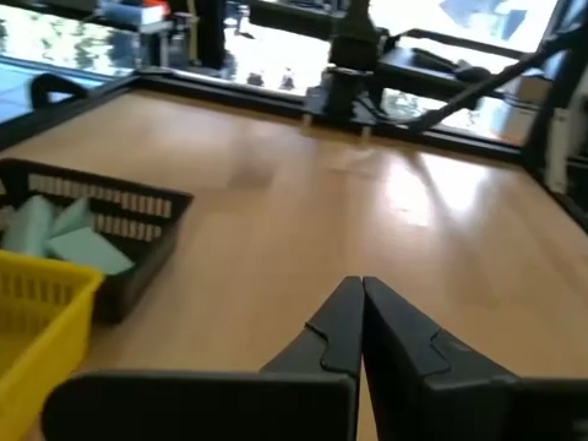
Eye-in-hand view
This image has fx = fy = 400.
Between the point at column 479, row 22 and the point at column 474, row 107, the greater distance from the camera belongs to the point at column 479, row 22.
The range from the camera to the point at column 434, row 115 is 72.0 centimeters.
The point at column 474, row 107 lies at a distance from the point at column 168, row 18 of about 208.2 centimeters.
